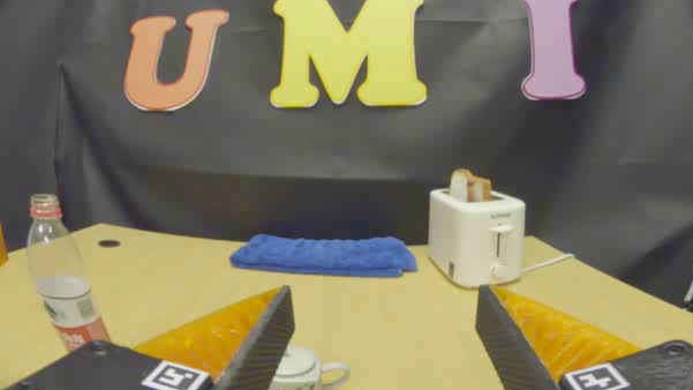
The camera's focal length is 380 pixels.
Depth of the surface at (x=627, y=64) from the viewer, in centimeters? About 59.3 centimeters.
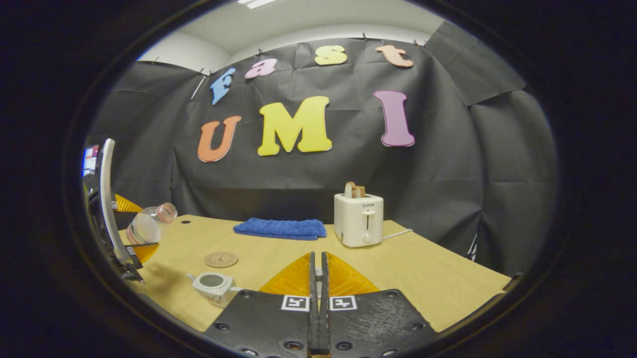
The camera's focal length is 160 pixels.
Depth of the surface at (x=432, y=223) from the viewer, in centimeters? About 55.0 centimeters.
